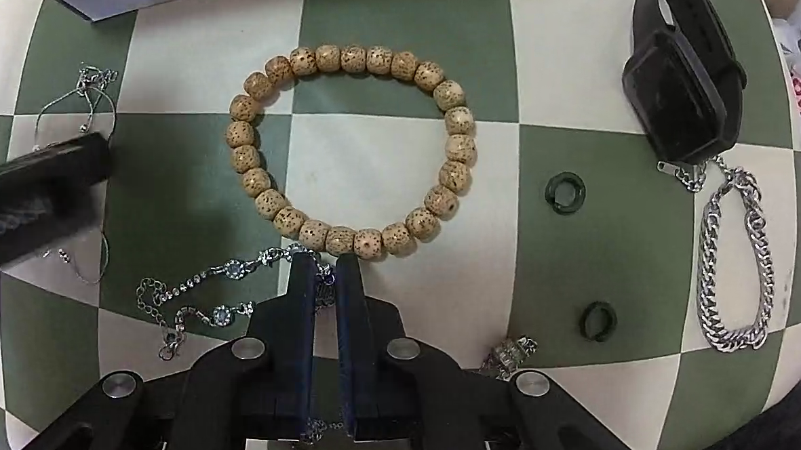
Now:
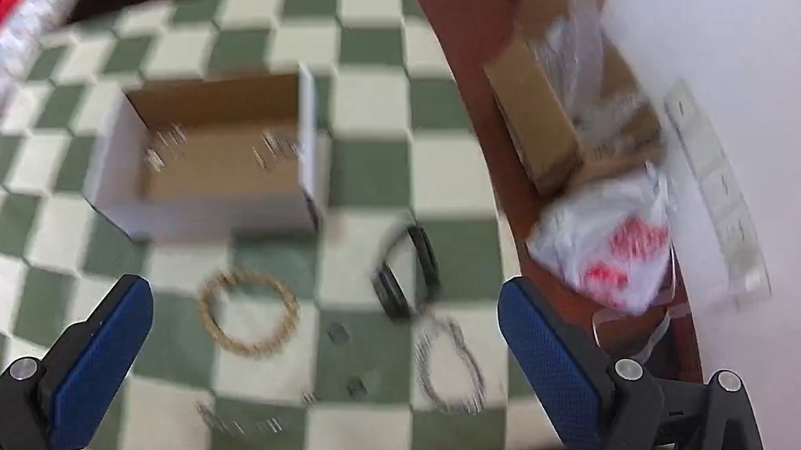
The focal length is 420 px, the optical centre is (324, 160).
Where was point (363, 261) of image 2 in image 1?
[596, 32]
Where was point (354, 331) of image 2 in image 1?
[593, 187]
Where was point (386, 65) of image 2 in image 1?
out of view
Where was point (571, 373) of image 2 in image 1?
on the gripper
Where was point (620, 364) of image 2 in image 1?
on the gripper
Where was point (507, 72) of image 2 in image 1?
out of view
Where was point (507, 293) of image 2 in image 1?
on the gripper
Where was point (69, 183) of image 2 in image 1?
out of view
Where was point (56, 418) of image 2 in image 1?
on the gripper
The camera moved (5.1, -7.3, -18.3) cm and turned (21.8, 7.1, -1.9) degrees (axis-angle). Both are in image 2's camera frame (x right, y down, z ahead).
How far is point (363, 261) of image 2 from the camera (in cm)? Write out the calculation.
Match in image 1: (596, 32)
Lens distortion: too large to triangulate
Estimated depth ≈ 32.2 cm
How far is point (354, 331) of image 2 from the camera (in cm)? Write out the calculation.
Match in image 1: (593, 187)
Lens distortion: too large to triangulate
Estimated depth ≈ 29.4 cm
